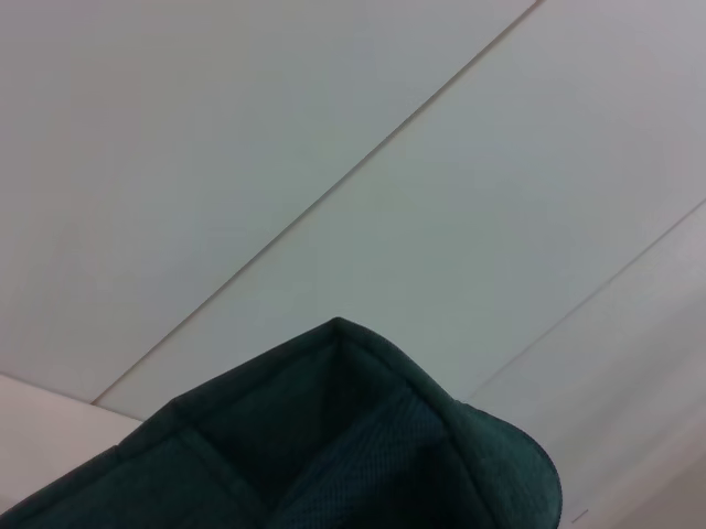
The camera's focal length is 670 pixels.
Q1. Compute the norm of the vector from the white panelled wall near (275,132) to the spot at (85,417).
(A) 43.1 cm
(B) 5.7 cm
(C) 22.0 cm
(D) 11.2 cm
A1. (C) 22.0 cm

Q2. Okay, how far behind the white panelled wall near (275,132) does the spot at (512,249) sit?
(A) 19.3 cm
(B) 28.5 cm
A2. (A) 19.3 cm

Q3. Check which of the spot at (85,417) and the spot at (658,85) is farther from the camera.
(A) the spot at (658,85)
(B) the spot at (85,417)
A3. (A) the spot at (658,85)

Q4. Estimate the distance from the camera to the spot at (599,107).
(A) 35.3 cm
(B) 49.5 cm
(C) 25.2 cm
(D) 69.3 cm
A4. (B) 49.5 cm

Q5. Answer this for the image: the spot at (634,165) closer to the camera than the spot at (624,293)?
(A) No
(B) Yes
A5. (B) Yes

